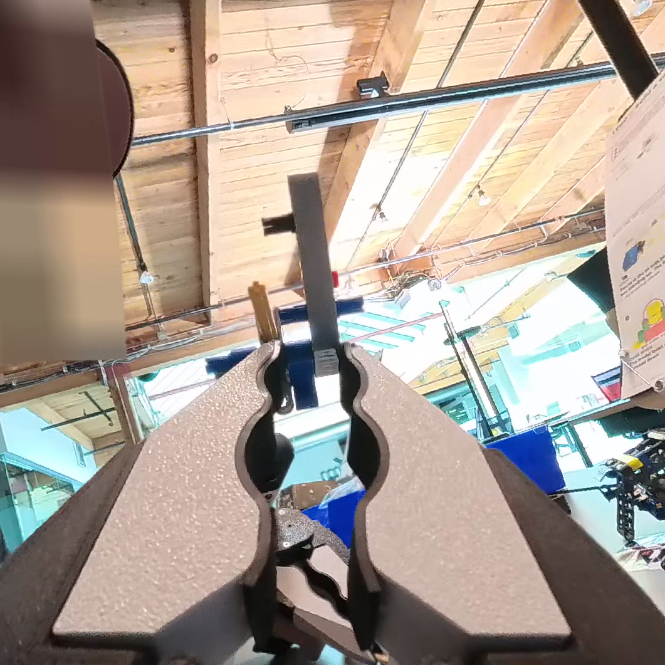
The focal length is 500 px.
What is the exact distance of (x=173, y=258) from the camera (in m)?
4.761

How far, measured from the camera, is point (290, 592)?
1.150 feet

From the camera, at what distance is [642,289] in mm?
607

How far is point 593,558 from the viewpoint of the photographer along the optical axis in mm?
71

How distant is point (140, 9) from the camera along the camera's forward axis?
2.750 m

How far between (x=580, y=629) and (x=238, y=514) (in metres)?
0.049

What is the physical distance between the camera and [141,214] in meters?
4.093

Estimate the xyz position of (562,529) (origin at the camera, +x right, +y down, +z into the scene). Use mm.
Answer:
(35, 31, 76)

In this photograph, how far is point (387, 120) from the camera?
4222 millimetres

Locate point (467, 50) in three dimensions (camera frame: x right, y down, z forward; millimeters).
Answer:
(957, -1976, 3956)

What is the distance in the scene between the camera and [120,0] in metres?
2.677

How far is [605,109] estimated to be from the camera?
16.325ft

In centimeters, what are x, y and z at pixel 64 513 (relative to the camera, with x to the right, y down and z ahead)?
(-4.2, 2.9, 7.4)
